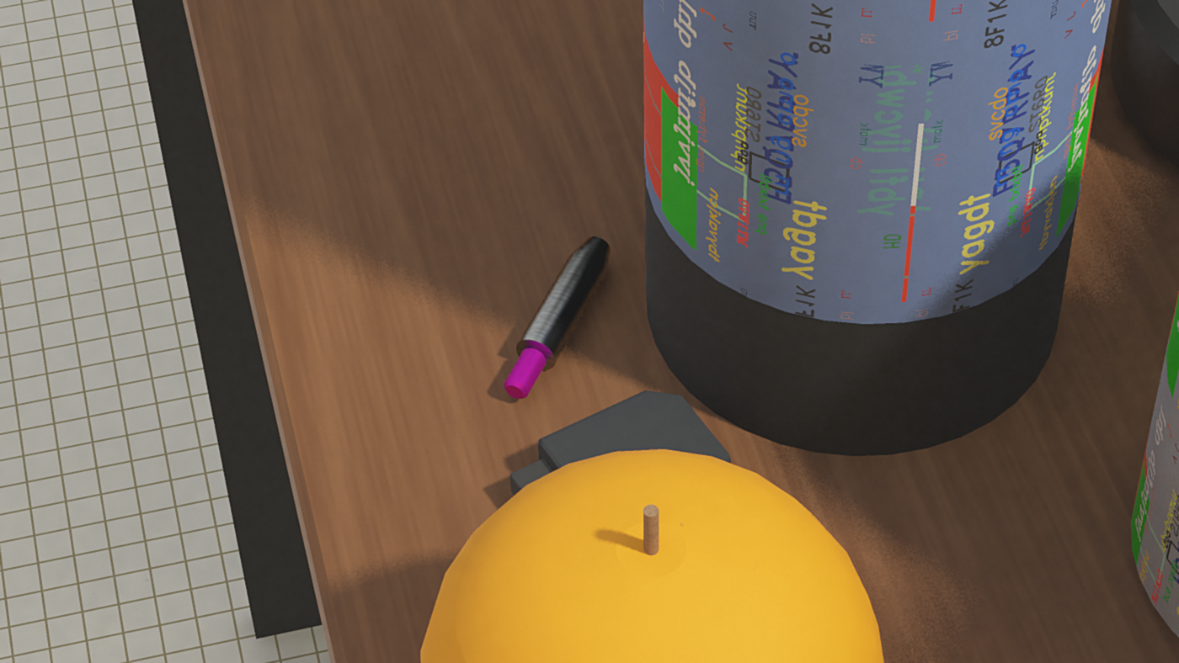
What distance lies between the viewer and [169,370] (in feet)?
5.689

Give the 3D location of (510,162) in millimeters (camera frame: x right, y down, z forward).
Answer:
(-18, -38, 601)

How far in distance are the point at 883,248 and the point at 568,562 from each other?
10.0 centimetres

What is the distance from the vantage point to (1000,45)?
464mm

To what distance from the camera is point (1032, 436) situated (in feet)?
1.783

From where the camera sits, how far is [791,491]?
535 millimetres

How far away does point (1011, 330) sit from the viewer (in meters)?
0.528

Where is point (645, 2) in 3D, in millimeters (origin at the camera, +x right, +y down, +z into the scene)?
(11, -62, 501)

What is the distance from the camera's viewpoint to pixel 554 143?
0.604m

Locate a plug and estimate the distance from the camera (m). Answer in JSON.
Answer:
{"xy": [558, 315], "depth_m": 0.557}

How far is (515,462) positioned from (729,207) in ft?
0.249

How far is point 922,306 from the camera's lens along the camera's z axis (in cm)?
50.9

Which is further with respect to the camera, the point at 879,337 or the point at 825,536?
the point at 879,337

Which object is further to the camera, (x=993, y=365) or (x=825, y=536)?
(x=993, y=365)

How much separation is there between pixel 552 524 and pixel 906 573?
106mm

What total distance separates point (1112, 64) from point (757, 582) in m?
0.223

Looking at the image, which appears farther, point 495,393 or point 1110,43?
point 1110,43

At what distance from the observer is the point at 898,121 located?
47.2 centimetres
